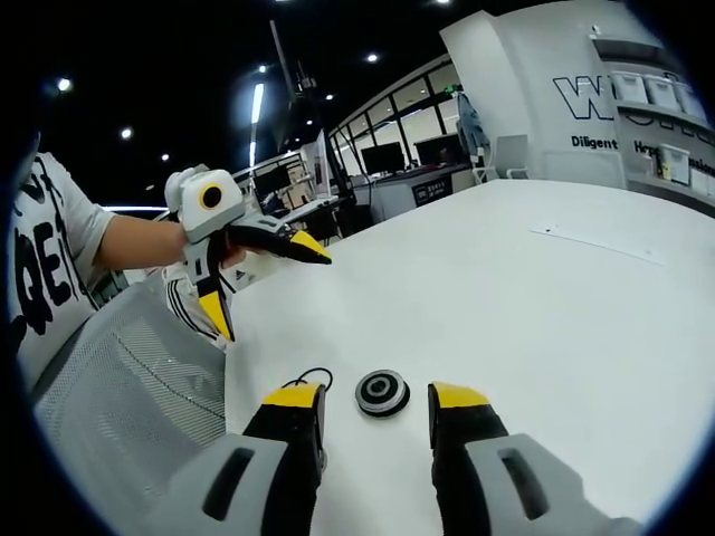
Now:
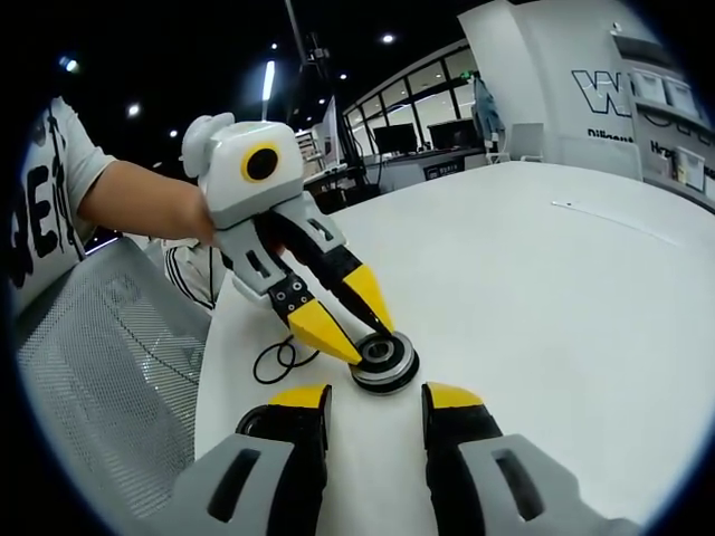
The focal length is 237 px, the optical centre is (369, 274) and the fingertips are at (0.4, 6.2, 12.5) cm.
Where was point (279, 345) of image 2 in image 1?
[295, 381]
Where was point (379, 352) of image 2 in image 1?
[378, 387]
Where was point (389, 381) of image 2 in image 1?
[387, 408]
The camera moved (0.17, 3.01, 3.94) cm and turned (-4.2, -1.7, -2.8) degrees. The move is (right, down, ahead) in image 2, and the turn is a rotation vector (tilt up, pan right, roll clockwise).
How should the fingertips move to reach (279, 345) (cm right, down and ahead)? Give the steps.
Same point in image 1: (295, 381)
Lens distortion: too large to triangulate
Depth by eye ≈ 19.8 cm
Right of the camera ≈ -8.1 cm
Down from the camera ≈ 6.5 cm
Offset = (right, down, depth) - fingertips = (-8.1, 6.5, 19.8) - (0.4, 6.2, 12.5) = (-8.5, 0.3, 7.3) cm
Would the fingertips close on that exact spot? no
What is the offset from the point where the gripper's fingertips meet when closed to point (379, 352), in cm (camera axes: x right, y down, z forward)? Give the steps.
Same point in image 1: (378, 387)
Lens distortion: too large to triangulate
Depth by eye ≈ 14.1 cm
Right of the camera ≈ 0.6 cm
Down from the camera ≈ 4.8 cm
Offset = (right, down, depth) - fingertips = (0.6, 4.8, 14.1) - (0.4, 6.2, 12.5) = (0.2, -1.4, 1.6) cm
Would the fingertips close on that exact spot? no
